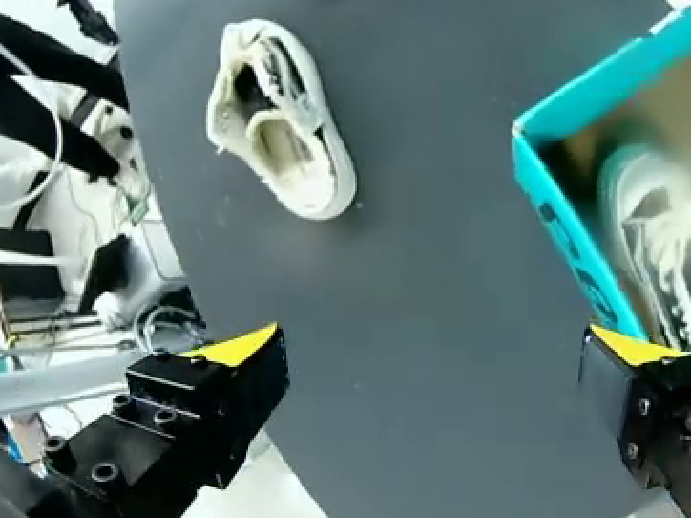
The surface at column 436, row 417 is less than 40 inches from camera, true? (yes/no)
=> Yes.
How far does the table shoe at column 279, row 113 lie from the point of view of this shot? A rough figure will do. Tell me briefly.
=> Maybe 15 inches.
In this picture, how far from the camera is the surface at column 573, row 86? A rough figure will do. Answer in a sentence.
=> That's 8 inches.
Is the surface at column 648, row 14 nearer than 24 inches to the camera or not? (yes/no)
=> Yes.
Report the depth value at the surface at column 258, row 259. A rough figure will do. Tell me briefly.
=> Around 18 inches.
